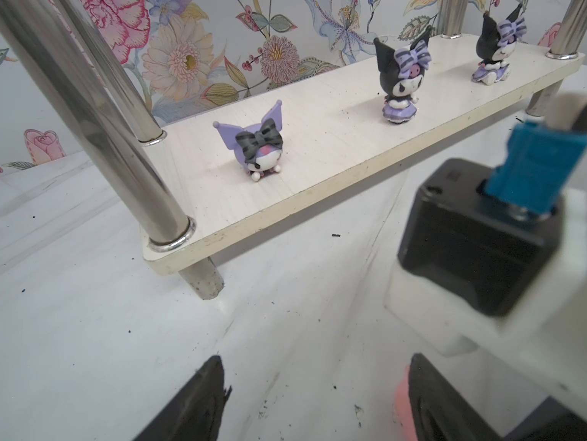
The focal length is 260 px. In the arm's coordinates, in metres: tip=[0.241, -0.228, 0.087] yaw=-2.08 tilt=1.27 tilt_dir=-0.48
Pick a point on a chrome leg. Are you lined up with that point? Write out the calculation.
Chrome leg: pixel (202, 276)
Going straight down, the gripper lands at: (328, 423)
Error right in the image ~ -0.092 m
Error up in the image ~ 0.085 m
Image right, in the arm's axes = (cos(yaw), sin(yaw)) = (cos(-2.08), sin(-2.08)) = (-0.487, -0.873)
Image up, in the arm's axes = (-sin(yaw), cos(yaw)) = (0.873, -0.487)
Move = error right * image right + error up * image up = -0.092 * (-0.487, -0.873) + 0.085 * (0.873, -0.487) = (0.119, 0.039) m
New position = tip + move = (0.241, -0.228) + (0.119, 0.039) = (0.360, -0.189) m
Distance to move = sqrt(0.119**2 + 0.039**2) = 0.125 m
Lined up (within 0.02 m)? 0.125 >= 0.02, so no
